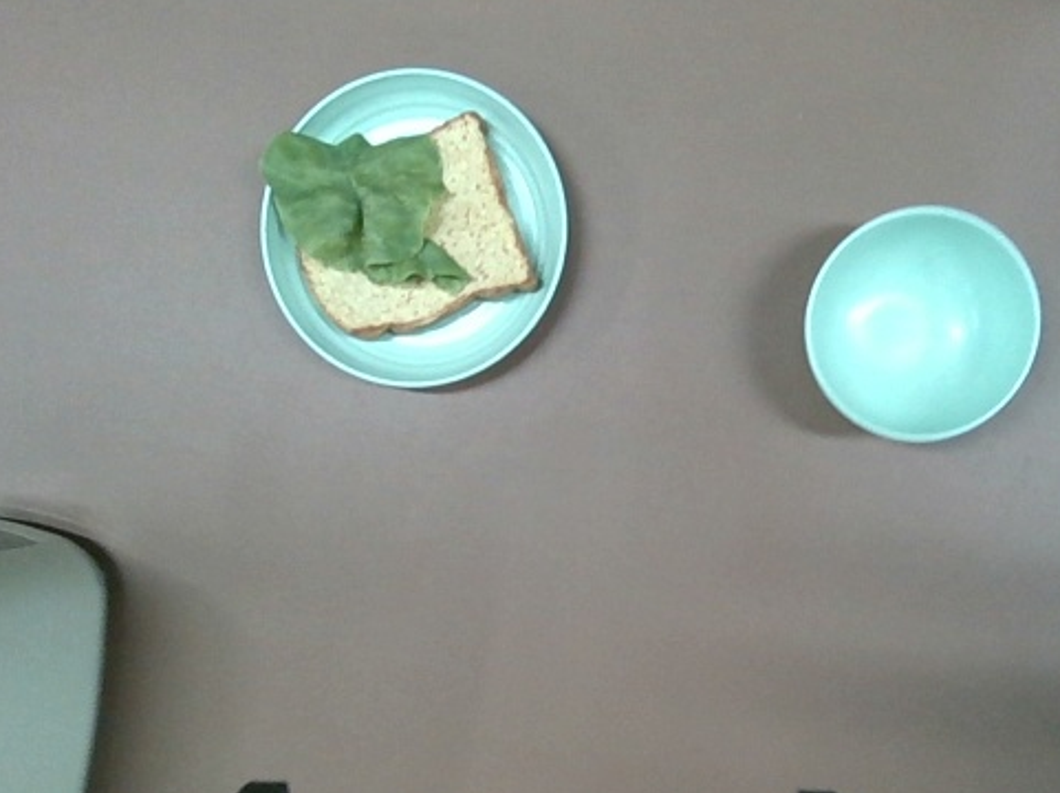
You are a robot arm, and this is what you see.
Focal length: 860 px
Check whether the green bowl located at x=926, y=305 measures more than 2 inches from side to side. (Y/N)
Y
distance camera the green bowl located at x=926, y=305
53.4 centimeters
